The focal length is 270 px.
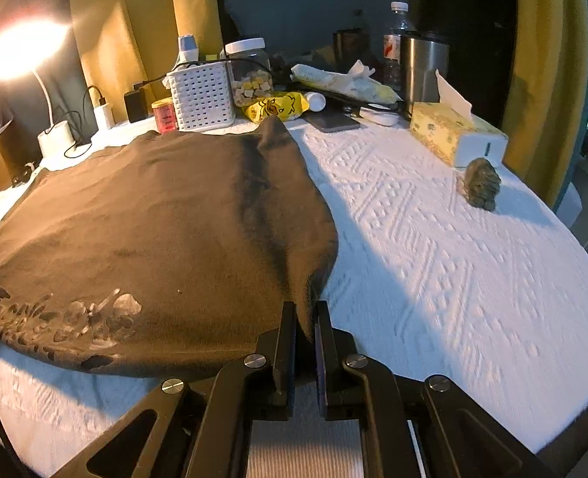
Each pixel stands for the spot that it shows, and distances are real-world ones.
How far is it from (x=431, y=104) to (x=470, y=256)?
9.89 inches

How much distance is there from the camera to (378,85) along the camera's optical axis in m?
0.37

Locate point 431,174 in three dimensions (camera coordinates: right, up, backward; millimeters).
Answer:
(151, 72, -264)

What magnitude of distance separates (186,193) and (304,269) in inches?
5.55

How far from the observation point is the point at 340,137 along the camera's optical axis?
34.0 cm

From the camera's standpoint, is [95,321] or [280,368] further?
[95,321]

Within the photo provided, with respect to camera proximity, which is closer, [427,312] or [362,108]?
[427,312]

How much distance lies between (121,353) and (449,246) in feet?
0.79

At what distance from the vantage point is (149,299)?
0.16 metres

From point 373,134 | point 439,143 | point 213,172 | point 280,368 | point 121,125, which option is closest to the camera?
point 280,368

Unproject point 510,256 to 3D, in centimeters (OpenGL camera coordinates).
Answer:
(18.0, -1.5, -16.9)

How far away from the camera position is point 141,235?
205 millimetres

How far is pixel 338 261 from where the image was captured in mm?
183

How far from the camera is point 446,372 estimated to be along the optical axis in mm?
117

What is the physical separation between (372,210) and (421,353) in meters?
0.13

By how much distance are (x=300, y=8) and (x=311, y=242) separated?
70.0cm

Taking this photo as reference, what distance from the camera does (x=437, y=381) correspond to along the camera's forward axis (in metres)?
0.06

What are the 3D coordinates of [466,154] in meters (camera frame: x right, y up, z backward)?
(0.203, 0.100, -0.258)

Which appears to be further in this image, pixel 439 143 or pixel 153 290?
pixel 439 143

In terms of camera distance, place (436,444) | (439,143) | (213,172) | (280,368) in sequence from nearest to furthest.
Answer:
1. (436,444)
2. (280,368)
3. (213,172)
4. (439,143)

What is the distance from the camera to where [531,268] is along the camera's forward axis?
0.16 metres

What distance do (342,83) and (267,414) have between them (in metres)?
0.43

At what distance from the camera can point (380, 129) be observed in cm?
36.1
